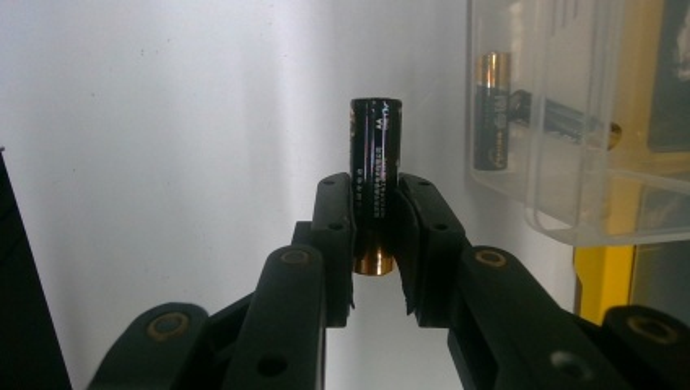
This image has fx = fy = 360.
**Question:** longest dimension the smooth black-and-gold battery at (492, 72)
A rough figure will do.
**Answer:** ~5 cm

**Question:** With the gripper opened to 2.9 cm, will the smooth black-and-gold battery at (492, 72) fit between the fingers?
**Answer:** yes

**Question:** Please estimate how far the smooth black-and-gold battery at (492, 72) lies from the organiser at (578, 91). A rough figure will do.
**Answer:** ~8 cm

